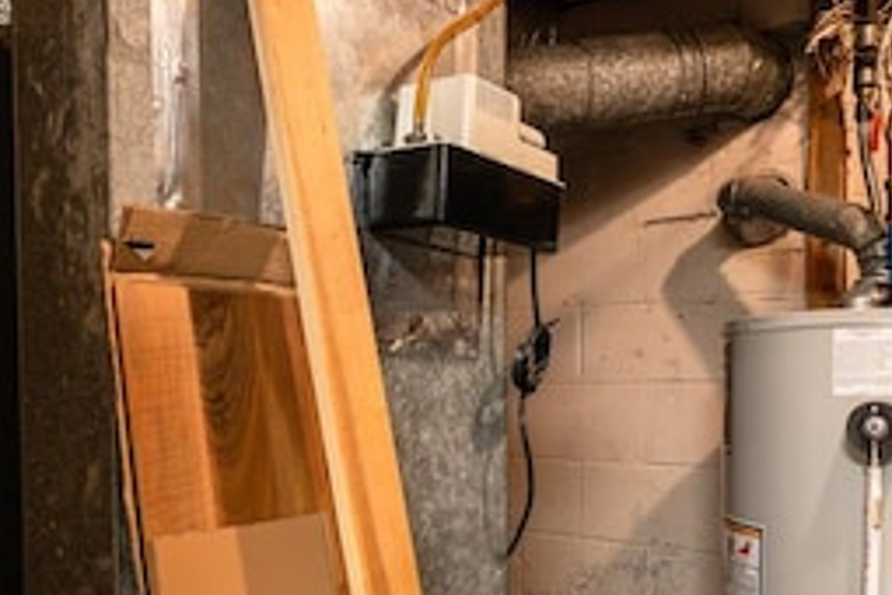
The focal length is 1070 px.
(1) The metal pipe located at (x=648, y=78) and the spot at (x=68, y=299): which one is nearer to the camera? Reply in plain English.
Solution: The spot at (x=68, y=299).
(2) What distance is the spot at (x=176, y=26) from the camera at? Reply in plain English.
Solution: Depth: 115 cm.
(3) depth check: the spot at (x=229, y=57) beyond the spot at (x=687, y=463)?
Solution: Nope.
